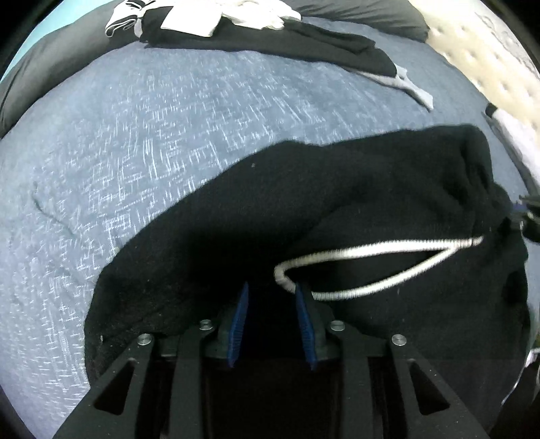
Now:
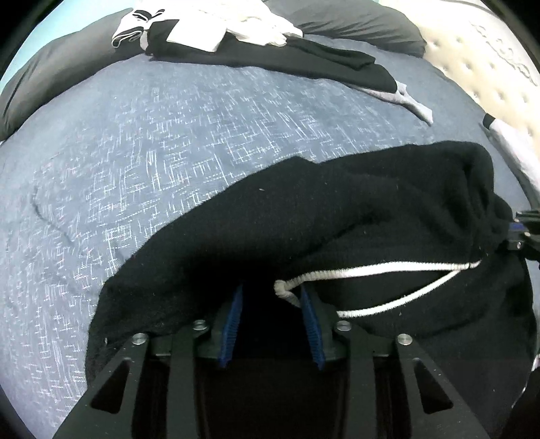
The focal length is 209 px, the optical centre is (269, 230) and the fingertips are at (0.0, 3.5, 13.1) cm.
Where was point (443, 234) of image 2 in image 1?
[441, 212]
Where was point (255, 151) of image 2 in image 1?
[249, 137]
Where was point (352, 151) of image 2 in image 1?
[347, 136]
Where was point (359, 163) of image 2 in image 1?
[353, 147]
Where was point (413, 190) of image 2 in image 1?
[409, 171]
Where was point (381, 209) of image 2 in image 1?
[374, 188]
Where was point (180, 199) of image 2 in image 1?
[176, 187]
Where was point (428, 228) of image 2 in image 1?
[425, 207]
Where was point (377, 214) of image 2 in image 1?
[371, 193]
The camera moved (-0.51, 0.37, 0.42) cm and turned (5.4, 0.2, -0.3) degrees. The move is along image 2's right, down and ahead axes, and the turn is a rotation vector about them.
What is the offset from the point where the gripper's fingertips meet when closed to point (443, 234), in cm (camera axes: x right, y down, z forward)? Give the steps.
In image 1: (441, 212)
Lens distortion: too large to triangulate
Depth by eye ≈ 13.7 cm
Right of the camera ≈ 15.3 cm
Down from the camera ≈ 0.4 cm
From the fingertips = (right, down, depth) - fingertips = (15.3, 0.4, 13.7) - (0.0, 3.5, 13.1) = (15.3, -3.1, 0.6) cm
If I closed now, would that point be between the fingertips? no
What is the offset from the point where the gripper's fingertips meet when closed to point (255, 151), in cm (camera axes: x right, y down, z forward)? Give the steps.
In image 1: (249, 137)
Lens distortion: too large to triangulate
Depth by eye ≈ 17.3 cm
Right of the camera ≈ -1.3 cm
Down from the camera ≈ -6.8 cm
From the fingertips = (right, down, depth) - fingertips = (-1.3, -6.8, 17.3) - (0.0, 3.5, 13.1) = (-1.3, -10.3, 4.2) cm
If I closed now, would that point be between the fingertips? no
